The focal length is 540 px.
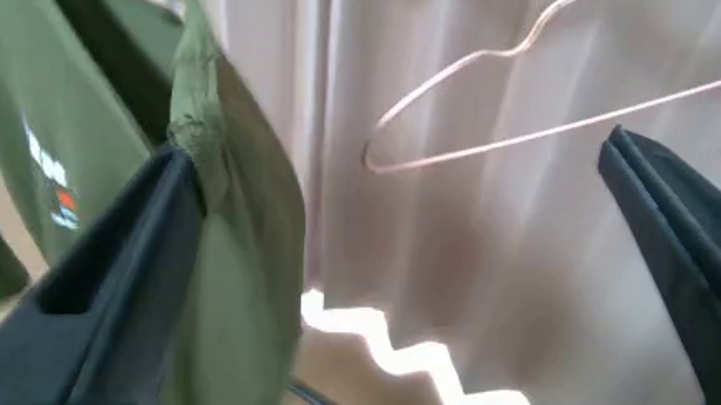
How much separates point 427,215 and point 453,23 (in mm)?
329

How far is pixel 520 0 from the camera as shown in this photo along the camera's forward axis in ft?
1.85

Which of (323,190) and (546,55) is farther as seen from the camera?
(323,190)

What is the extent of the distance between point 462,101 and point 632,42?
8.46 inches

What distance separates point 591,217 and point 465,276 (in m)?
0.26

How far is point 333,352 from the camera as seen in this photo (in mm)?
1069

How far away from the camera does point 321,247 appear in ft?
3.44

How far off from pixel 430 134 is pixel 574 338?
423 mm

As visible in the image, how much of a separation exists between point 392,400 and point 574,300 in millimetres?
395

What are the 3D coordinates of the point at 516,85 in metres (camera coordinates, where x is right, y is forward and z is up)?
(0.189, 0.631, 0.142)

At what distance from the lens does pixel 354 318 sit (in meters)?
1.12

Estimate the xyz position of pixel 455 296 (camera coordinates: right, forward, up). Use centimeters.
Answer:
(16.8, 94.6, -16.4)

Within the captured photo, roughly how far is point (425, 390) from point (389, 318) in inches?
6.16

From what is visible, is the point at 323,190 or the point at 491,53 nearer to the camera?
the point at 491,53

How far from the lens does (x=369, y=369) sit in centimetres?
104.9

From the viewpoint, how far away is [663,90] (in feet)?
1.81

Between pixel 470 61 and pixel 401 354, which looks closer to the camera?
pixel 470 61

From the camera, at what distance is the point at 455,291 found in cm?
93.9

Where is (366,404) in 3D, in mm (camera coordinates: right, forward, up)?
(12, 1005, -369)

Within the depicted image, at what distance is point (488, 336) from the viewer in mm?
972

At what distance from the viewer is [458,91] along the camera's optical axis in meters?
0.68
